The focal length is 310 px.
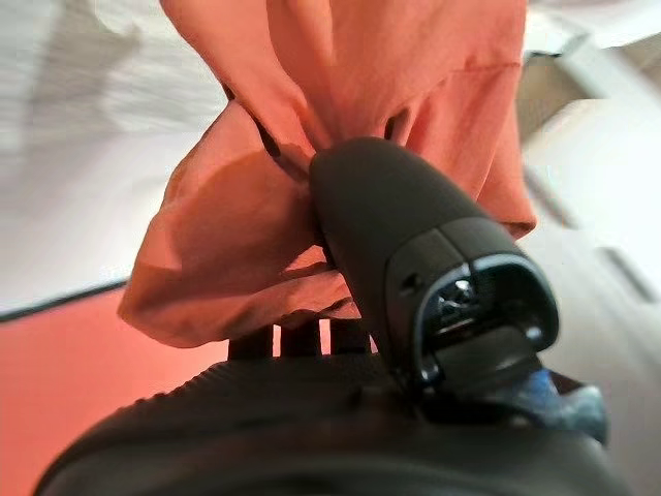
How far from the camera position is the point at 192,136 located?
3.985ft

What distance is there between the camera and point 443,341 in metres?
0.054

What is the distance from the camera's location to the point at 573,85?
1.815 meters

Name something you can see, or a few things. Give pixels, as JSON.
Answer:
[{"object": "bunched orange cloth", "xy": [270, 228]}]
